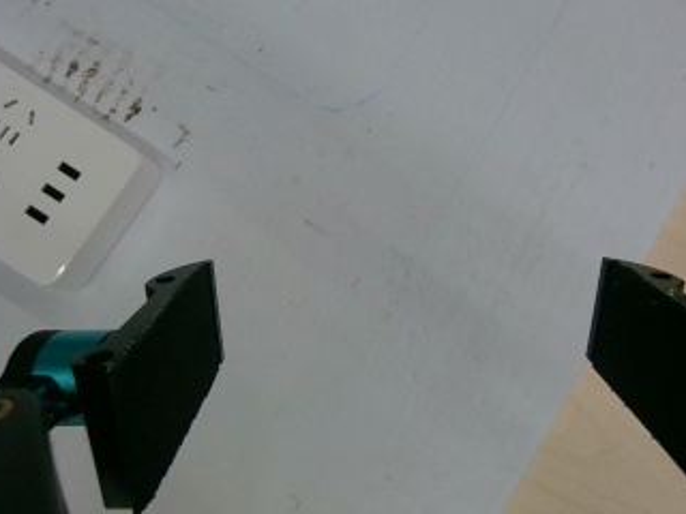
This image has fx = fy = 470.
Prompt: Depth reading at the white power strip at column 3, row 161, in inches? Number only.
Response: 9.7

Prompt: If I'm looking through this camera, how far away is the spot at column 537, row 225, in inches? Number only.
Response: 11.0

Prompt: What's the distance to the spot at column 532, row 114 from the camera position, in inches? Number only.
Response: 11.3

Prompt: how far the white power strip at column 3, row 161 from the spot at column 537, row 225
I need it in inches. Number only.
Response: 11.8

Prompt: How far does the camera sit from the spot at column 682, row 67, in inches? Number only.
Response: 11.6

Prompt: Which is closer: the spot at column 642, row 153, the spot at column 661, row 350?
Response: spot at column 661, row 350

Prompt: How far back from the lens is the spot at column 166, row 195, in inches? Number only.
Response: 10.9

Prompt: How much distance separates the camera from the spot at column 614, row 429, in inches? Number only.
Response: 10.6

